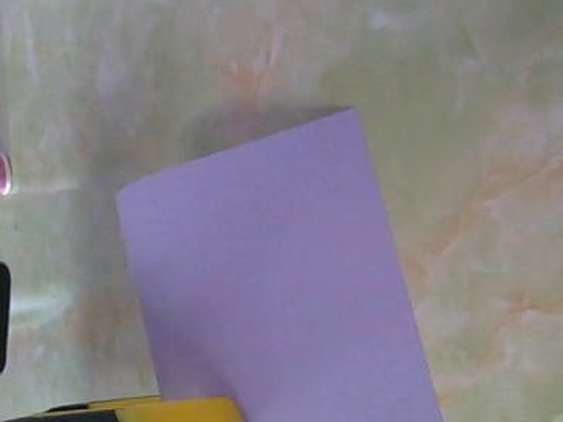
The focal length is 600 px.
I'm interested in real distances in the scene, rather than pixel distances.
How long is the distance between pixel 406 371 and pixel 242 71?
0.13m

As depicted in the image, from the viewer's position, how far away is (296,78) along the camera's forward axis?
8.54 inches

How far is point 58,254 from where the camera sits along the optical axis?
0.39 meters

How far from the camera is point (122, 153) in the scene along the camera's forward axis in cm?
31.7

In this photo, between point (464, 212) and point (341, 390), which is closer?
point (464, 212)

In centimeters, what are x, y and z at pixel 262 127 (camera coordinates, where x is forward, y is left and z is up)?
(23.3, 0.7, 3.1)

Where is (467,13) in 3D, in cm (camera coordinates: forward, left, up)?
(16.4, -5.1, 5.4)

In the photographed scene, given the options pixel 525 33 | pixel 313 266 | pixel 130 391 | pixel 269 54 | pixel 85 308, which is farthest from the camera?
pixel 85 308

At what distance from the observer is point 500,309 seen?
0.16 meters

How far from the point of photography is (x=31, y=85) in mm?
400

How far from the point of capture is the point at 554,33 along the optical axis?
0.15m

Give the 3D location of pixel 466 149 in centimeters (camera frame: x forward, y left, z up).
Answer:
(16.7, -5.2, 1.7)

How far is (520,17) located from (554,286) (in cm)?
7.0

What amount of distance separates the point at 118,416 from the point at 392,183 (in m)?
0.11

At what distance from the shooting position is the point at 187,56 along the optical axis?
26.6cm

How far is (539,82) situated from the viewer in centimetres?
15.0

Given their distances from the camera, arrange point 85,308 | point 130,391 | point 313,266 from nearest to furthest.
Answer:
1. point 313,266
2. point 130,391
3. point 85,308

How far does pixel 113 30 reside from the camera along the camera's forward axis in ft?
1.03

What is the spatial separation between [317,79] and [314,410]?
4.45 inches

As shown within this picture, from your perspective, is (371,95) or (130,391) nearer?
(371,95)

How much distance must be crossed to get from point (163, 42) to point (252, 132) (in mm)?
74

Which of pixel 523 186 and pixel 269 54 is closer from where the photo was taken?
pixel 523 186

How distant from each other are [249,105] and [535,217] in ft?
0.40
